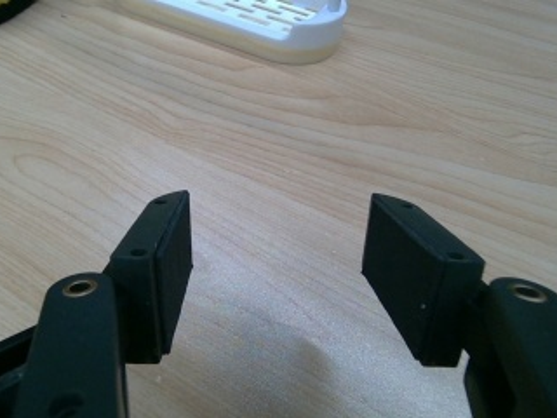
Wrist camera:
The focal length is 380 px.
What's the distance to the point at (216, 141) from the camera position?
18.1 cm from the camera.
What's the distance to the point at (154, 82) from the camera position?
20.5 cm from the camera.
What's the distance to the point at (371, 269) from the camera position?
10.1 cm from the camera.
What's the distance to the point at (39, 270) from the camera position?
12.8 cm from the camera.
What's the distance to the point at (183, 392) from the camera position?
11.1 cm from the camera.
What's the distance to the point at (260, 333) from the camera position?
12.5 cm from the camera.
